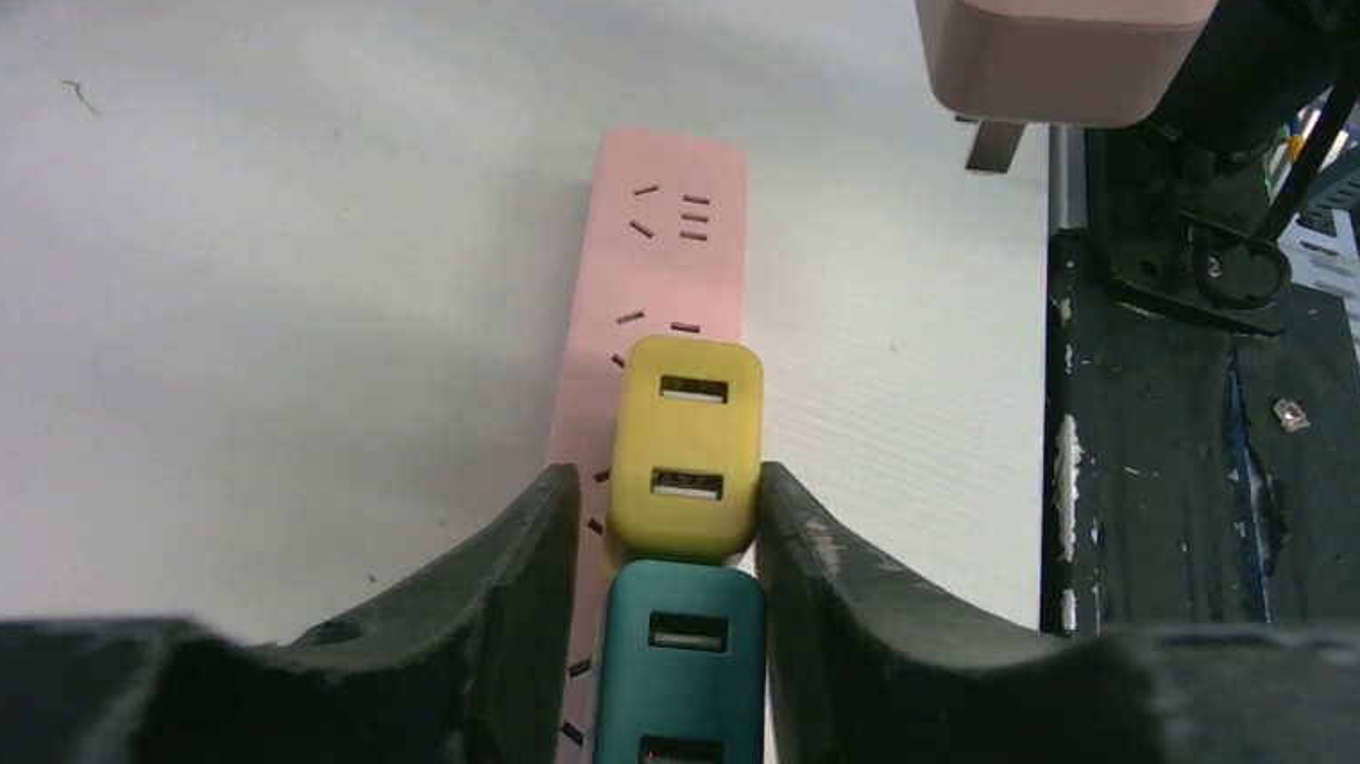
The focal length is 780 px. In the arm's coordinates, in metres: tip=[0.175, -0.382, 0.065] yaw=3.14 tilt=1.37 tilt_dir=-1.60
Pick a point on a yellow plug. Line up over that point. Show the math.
Yellow plug: pixel (693, 383)
Going straight down, the gripper lands at: (666, 478)
Gap right in the image ≈ 0.002 m
Gap up in the image ≈ 0.012 m
Image right, in the arm's axes = (cos(yaw), sin(yaw)) = (cos(3.14), sin(3.14)) = (-1.000, 0.002)
Image up, in the arm's axes = (-sin(yaw), cos(yaw)) = (-0.002, -1.000)
Move = gap right × image right + gap up × image up = 0.002 × (-1.000, 0.002) + 0.012 × (-0.002, -1.000) = (-0.002, -0.012) m
New position = tip + move = (0.175, -0.382) + (-0.002, -0.012) = (0.173, -0.394) m
Length of the move = √((-0.002)² + (-0.012)²) = 0.012 m
Already lined up (within 0.02 m)? 0.012 < 0.02, so yes
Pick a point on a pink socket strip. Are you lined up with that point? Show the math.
Pink socket strip: pixel (666, 231)
Going straight down, the gripper lands at: (666, 478)
Gap right in the image ≈ 0.003 m
Gap up in the image ≈ 0.082 m
Image right, in the arm's axes = (cos(yaw), sin(yaw)) = (cos(3.14), sin(3.14)) = (-1.000, 0.002)
Image up, in the arm's axes = (-sin(yaw), cos(yaw)) = (-0.002, -1.000)
Move = gap right × image right + gap up × image up = 0.003 × (-1.000, 0.002) + 0.082 × (-0.002, -1.000) = (-0.003, -0.082) m
New position = tip + move = (0.175, -0.382) + (-0.003, -0.082) = (0.172, -0.464) m
Length of the move = √((-0.003)² + (-0.082)²) = 0.082 m
Lined up (within 0.02 m)? 0.082 ≥ 0.02, so no
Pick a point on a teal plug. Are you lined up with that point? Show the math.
Teal plug: pixel (677, 750)
Going straight down, the gripper lands at: (666, 478)
Gap right in the image ≈ -0.001 m
Gap up in the image ≈ -0.048 m
Image right, in the arm's axes = (cos(yaw), sin(yaw)) = (cos(3.14), sin(3.14)) = (-1.000, 0.002)
Image up, in the arm's axes = (-sin(yaw), cos(yaw)) = (-0.002, -1.000)
Move = gap right × image right + gap up × image up = -0.001 × (-1.000, 0.002) + (-0.048) × (-0.002, -1.000) = (0.001, 0.048) m
New position = tip + move = (0.175, -0.382) + (0.001, 0.048) = (0.176, -0.334) m
Length of the move = √(0.001² + 0.048²) = 0.048 m
Lined up (within 0.02 m)? 0.048 ≥ 0.02, so no
